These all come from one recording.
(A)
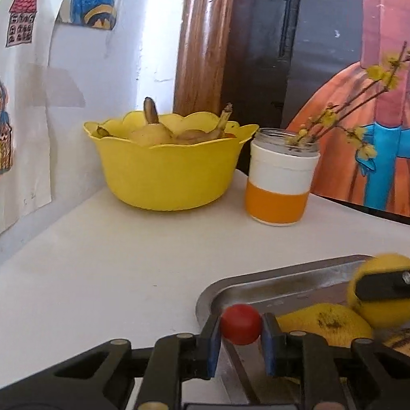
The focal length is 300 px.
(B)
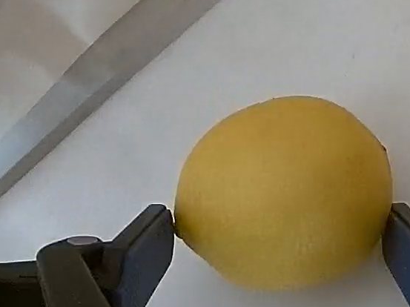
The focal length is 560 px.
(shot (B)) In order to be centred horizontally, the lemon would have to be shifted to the left.
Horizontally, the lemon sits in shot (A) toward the right.
